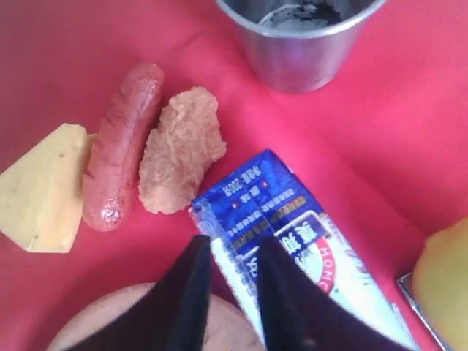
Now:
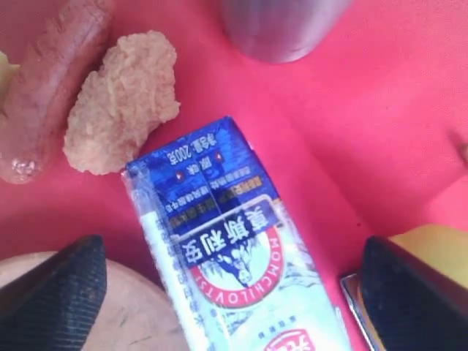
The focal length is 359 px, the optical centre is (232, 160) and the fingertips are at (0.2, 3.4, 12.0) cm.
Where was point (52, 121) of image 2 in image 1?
[127, 175]
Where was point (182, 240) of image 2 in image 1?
[245, 259]
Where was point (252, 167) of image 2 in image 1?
[295, 188]
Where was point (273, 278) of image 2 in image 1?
[329, 283]
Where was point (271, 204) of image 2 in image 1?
[317, 218]
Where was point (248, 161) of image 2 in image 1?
[291, 184]
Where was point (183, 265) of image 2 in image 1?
[249, 280]
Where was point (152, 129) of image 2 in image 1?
[206, 169]
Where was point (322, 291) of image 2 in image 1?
[375, 289]
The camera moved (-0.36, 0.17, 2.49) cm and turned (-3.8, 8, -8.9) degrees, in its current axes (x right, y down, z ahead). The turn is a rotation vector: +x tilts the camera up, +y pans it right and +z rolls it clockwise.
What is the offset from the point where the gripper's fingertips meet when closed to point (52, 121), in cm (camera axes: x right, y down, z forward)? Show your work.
Match in image 1: (127, 175)
Lens distortion: small, but there's too little parallax to triangulate reliably
Depth by eye ~ 16.1 cm
Right of the camera = (x - centre x) * depth / focal length = (52 - 232) * 16.1 / 359 = -8.1 cm
Down from the camera = (y - centre y) * depth / focal length = (121 - 160) * 16.1 / 359 = -1.7 cm
From the fingertips = (right, down, depth) - fingertips = (-8.1, -1.7, 16.1) - (0.2, 3.4, 12.0) = (-8.3, -5.1, 4.1) cm
If I closed now, would that point be between the fingertips? no
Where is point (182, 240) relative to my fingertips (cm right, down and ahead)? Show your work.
Match in image 1: (245, 259)
Lens distortion: small, but there's too little parallax to triangulate reliably
Depth by eye ~ 12.4 cm
Right of the camera = (x - centre x) * depth / focal length = (182 - 232) * 12.4 / 359 = -1.7 cm
Down from the camera = (y - centre y) * depth / focal length = (240 - 160) * 12.4 / 359 = 2.8 cm
From the fingertips = (right, down, depth) - fingertips = (-1.7, 2.8, 12.4) - (0.2, 3.4, 12.0) = (-1.9, -0.6, 0.4) cm
If I closed now, would that point be between the fingertips? maybe
